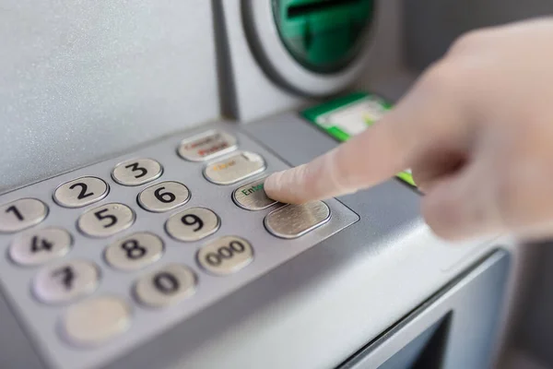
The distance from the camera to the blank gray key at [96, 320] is 19.3 cm.
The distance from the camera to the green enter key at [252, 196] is 23.1 cm.
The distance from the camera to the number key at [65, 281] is 20.0 cm.
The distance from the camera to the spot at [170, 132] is 25.7 cm.
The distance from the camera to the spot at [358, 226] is 22.7 cm.
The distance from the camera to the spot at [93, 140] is 24.1 cm.
